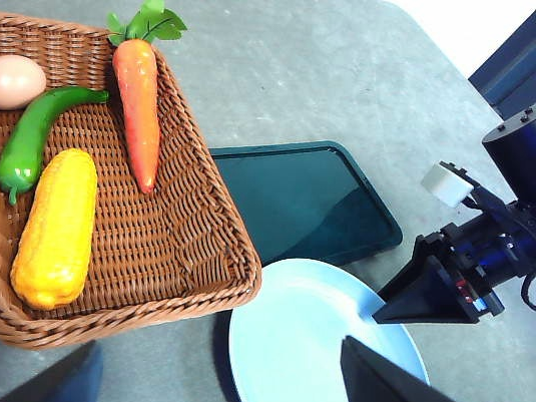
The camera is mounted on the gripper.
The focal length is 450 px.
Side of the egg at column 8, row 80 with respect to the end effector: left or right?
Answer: left
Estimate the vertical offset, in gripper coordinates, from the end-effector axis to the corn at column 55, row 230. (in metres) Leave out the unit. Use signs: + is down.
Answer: 0.029
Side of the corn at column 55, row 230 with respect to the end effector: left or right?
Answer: left
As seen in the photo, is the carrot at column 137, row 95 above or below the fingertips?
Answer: above
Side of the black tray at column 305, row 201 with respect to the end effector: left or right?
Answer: right
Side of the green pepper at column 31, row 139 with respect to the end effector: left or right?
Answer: left
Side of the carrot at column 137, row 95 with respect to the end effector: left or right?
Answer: left
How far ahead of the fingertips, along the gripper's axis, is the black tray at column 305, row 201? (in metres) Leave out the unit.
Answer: 0.400
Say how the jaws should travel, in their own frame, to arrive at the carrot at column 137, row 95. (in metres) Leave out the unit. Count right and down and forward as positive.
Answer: (-0.078, -0.050, 0.325)
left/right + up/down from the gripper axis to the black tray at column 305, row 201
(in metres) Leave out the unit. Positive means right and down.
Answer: (0.093, 0.068)
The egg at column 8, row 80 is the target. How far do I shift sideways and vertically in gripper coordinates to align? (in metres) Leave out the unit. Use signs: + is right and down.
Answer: (-0.177, -0.063)
